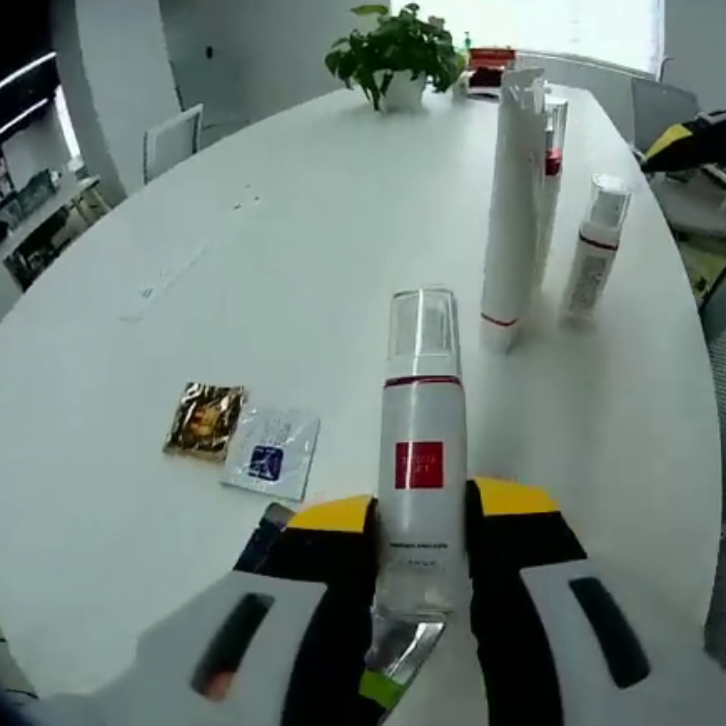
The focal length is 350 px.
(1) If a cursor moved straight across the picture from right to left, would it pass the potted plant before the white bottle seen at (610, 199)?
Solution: no
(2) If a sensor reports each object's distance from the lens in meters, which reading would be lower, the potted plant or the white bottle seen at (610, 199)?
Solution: the white bottle
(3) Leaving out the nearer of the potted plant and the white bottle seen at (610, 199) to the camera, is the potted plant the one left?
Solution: yes
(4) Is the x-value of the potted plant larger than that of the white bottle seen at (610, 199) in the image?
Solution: no
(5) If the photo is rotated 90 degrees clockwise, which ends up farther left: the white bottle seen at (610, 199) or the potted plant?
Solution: the white bottle
